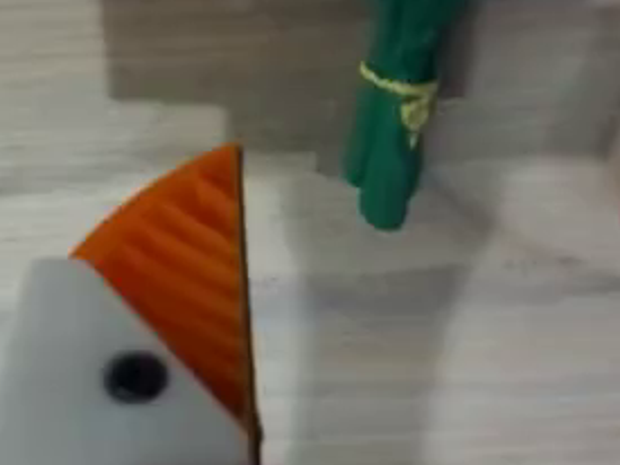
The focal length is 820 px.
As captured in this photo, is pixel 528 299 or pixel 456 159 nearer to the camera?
pixel 456 159

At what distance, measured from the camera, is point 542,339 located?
0.975 ft

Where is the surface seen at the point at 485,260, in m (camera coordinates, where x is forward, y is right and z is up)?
(0.280, 0.058, -0.009)

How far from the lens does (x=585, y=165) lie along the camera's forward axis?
0.875 feet

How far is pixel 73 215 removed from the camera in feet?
0.859

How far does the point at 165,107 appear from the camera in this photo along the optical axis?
0.247 m

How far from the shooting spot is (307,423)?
0.308 m

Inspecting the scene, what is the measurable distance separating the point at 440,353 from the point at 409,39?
0.404 feet

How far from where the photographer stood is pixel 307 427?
309mm

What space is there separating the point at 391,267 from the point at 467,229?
0.028 metres

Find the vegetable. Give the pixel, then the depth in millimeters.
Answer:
(411, 48), 220 millimeters

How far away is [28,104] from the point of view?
0.243 meters

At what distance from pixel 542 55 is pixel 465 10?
2.8 cm

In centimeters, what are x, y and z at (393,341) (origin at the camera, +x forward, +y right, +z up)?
(29.3, 2.9, -3.8)

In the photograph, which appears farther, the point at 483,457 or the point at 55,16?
the point at 483,457

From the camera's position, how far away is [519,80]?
252 mm

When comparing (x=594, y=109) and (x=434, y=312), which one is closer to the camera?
(x=594, y=109)

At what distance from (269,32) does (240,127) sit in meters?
0.031
